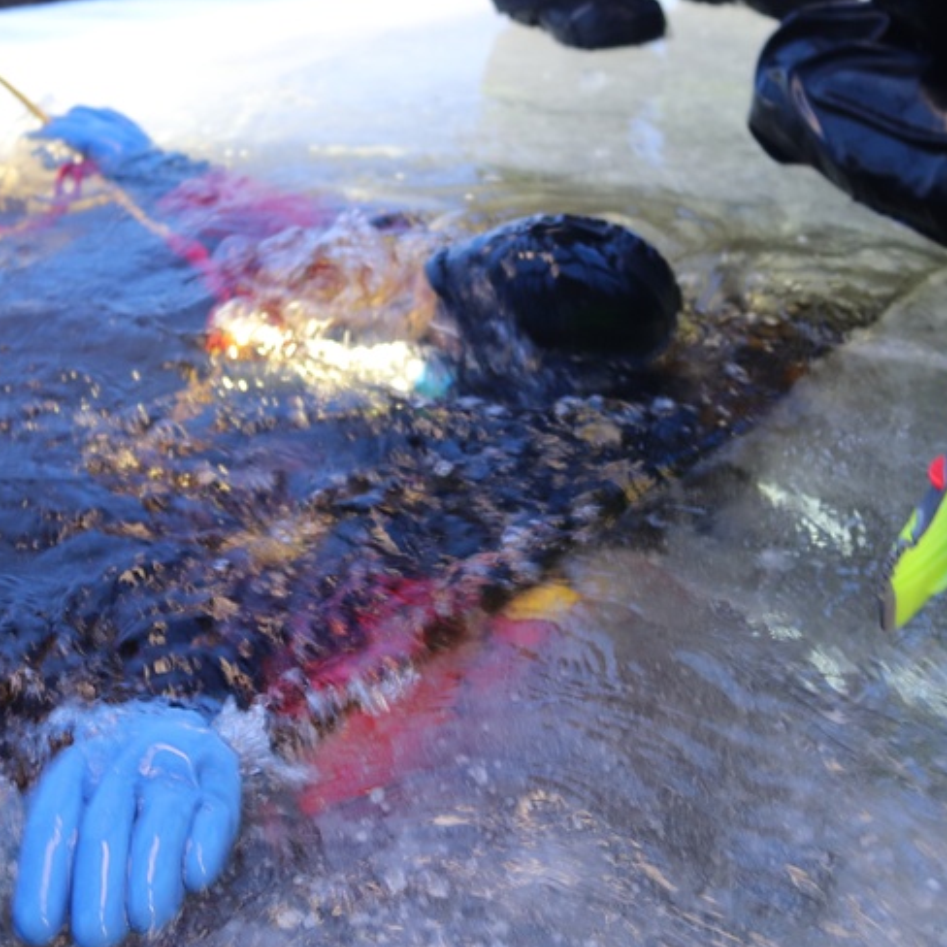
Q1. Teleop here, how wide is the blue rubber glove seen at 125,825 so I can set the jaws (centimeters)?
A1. 12.4 centimeters

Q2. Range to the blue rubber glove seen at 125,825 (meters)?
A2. 1.003 meters

